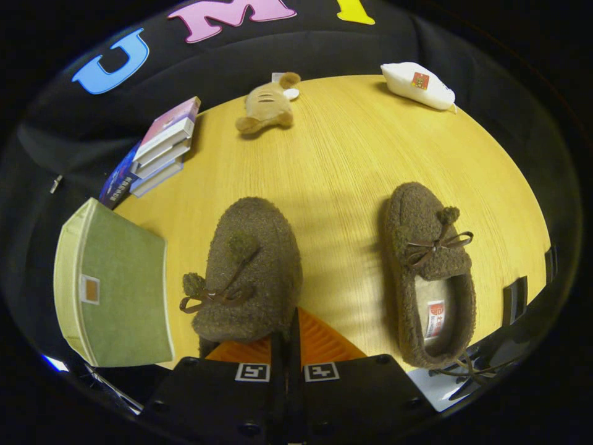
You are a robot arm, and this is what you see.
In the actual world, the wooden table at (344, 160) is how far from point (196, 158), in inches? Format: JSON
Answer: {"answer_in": 13}
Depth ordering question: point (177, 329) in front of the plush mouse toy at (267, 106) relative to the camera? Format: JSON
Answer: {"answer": true}
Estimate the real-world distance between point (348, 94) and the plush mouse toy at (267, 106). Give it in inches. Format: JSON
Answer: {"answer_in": 9}
